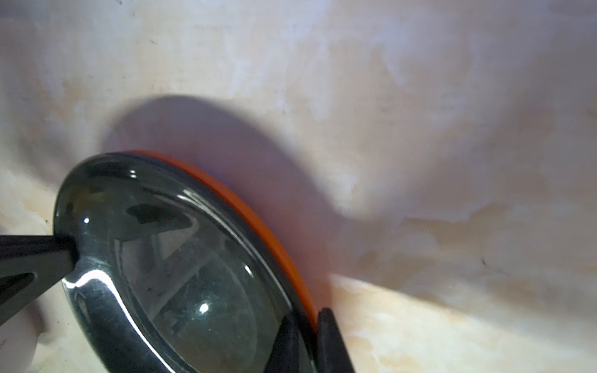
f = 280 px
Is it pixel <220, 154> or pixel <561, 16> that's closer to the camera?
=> pixel <561, 16>
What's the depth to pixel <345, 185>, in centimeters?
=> 9.8
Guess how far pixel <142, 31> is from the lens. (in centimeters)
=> 11.4
